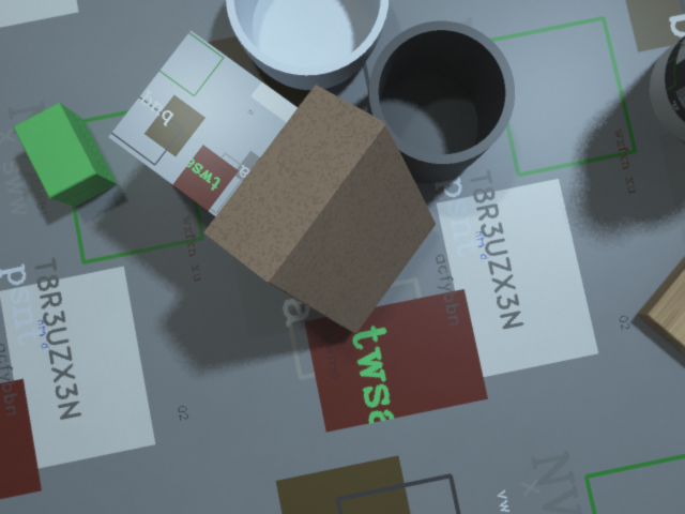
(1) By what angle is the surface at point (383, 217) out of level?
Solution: 67°.
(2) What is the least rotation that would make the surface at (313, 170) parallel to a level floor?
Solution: 23°.
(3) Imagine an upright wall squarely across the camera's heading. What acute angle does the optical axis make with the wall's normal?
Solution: 86°.
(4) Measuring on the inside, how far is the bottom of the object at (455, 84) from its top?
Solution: 5 centimeters.
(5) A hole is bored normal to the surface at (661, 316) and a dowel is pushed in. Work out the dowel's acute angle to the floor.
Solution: 89°.
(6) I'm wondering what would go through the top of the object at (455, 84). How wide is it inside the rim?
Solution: 6 centimeters.
